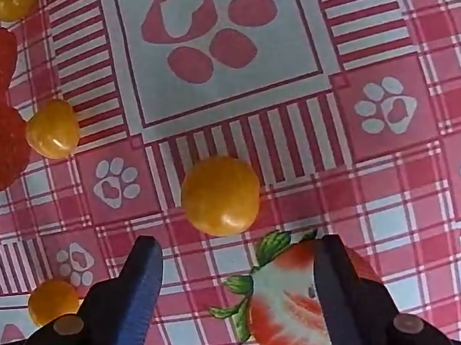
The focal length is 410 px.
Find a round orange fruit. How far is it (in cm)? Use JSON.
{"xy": [220, 195], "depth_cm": 11.8}
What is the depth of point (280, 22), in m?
0.13
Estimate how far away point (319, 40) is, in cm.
12.9
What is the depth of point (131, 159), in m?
0.15
